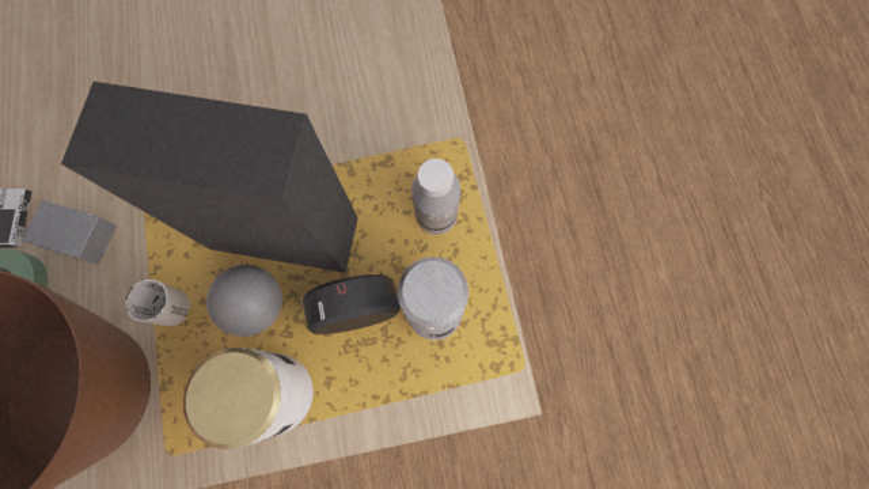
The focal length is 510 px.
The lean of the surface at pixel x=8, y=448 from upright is 12°.
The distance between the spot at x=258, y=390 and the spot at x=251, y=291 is 10.1 centimetres.
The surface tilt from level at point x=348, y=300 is 5°.
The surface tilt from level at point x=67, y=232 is 0°.
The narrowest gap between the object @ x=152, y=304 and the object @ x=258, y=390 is 8.3 centimetres.
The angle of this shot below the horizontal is 75°.
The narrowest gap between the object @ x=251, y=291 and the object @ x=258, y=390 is 1.8 centimetres.
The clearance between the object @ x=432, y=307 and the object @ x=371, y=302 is 0.4 centimetres.
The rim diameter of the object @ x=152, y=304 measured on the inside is 3.6 centimetres.
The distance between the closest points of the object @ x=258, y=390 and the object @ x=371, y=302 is 3.1 centimetres.
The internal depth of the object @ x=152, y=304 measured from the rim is 4.0 centimetres.
